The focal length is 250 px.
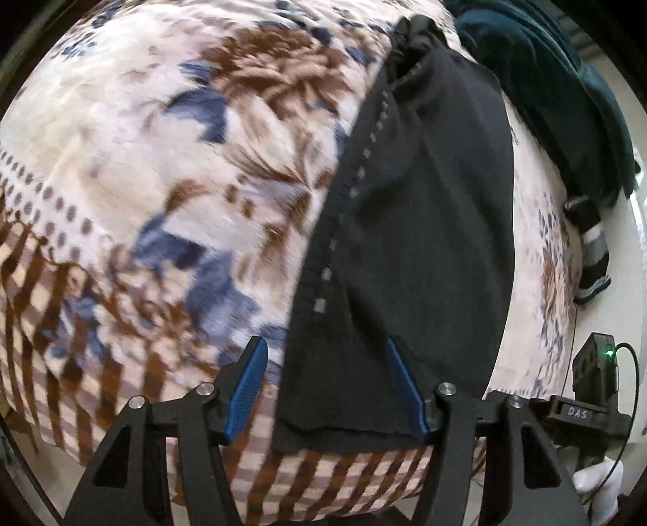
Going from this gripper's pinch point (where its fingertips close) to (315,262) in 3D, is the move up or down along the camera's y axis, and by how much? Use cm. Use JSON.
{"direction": "up", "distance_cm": 4.1}

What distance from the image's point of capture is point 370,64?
0.203 metres

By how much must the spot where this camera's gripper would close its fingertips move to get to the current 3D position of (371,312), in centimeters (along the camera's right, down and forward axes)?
(2.9, -0.5, 4.7)

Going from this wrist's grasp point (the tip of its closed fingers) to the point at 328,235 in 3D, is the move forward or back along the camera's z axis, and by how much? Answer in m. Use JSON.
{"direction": "forward", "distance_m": 0.039}

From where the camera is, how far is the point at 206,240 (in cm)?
13.3

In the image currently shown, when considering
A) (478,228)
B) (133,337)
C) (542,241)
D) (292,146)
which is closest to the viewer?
(133,337)

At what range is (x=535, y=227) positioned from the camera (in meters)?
0.339

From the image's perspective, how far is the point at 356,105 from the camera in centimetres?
19.0

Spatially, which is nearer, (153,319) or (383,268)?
(153,319)

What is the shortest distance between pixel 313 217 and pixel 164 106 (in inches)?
5.74

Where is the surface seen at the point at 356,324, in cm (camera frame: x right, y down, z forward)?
(1.8, 3.8, 17.3)

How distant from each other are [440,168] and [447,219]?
0.191 feet

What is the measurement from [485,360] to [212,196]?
0.314 m

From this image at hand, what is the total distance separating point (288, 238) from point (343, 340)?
80 mm

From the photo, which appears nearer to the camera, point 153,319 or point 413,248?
point 153,319

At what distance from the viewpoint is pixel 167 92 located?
0.380 feet

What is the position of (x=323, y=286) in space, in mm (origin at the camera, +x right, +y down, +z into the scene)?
(-5, 10, 166)

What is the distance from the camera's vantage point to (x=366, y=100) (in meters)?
0.196

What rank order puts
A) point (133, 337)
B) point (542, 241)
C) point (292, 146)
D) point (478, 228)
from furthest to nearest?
1. point (542, 241)
2. point (478, 228)
3. point (292, 146)
4. point (133, 337)

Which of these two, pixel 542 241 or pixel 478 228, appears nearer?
pixel 478 228

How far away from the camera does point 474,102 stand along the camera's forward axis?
0.262 m

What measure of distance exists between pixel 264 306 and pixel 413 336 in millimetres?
124

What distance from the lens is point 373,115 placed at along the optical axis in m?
0.195

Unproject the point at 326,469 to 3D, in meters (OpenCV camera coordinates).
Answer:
(-0.005, 0.168, 0.160)

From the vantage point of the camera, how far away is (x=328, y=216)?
17.0 cm

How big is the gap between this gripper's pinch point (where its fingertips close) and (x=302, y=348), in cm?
3.7

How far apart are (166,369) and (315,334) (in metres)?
0.102
